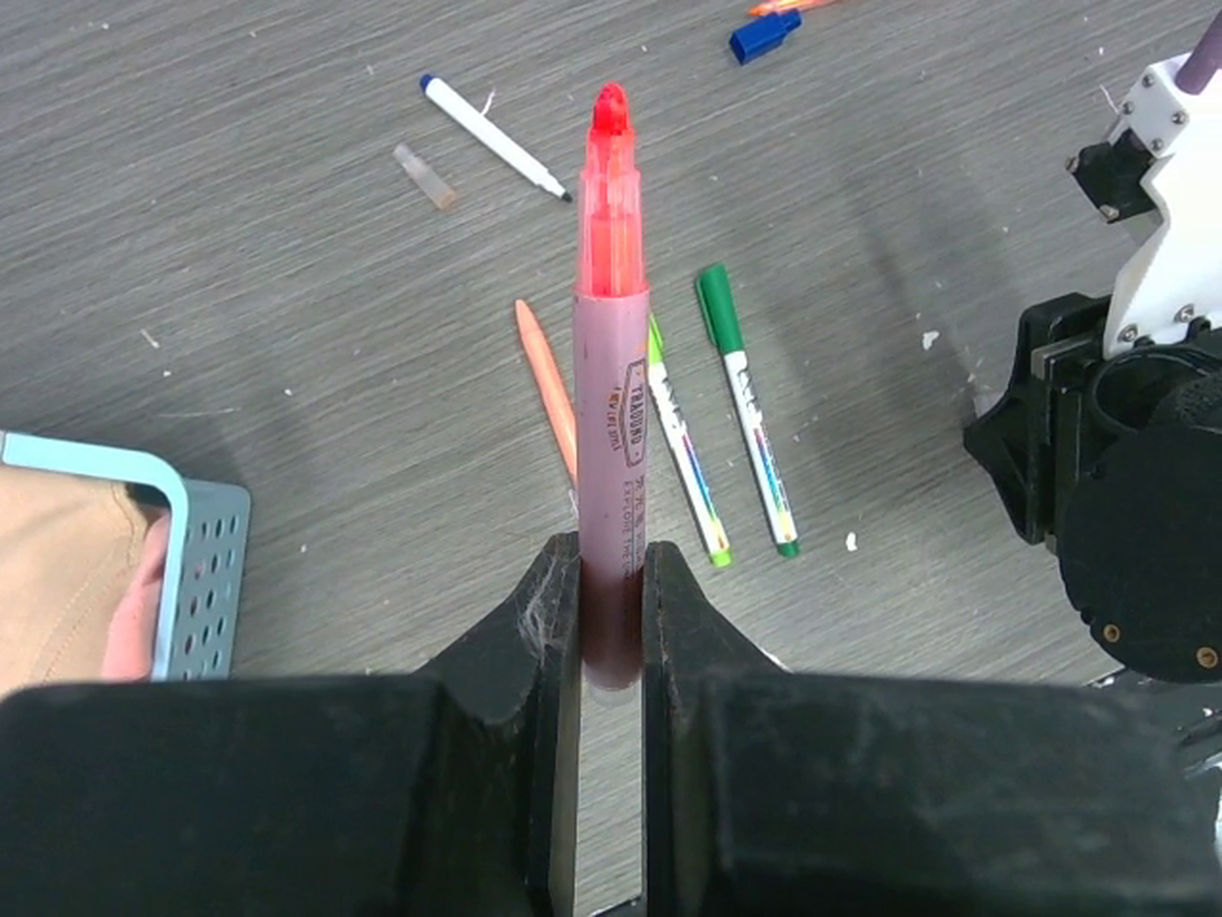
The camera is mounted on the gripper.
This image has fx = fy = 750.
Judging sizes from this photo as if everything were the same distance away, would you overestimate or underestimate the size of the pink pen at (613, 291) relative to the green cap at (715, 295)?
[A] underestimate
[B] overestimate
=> B
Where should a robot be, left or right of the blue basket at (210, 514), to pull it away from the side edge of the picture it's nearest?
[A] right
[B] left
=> A
